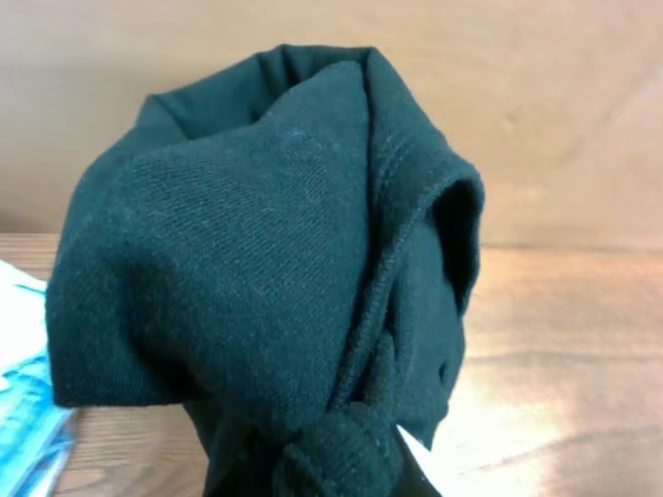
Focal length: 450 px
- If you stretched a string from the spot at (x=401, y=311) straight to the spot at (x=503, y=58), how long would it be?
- 32.4 cm
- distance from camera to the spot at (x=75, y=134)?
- 37.8 cm
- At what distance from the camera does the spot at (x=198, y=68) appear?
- 33.0 cm
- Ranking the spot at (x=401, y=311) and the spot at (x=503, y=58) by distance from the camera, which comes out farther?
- The spot at (x=503, y=58)
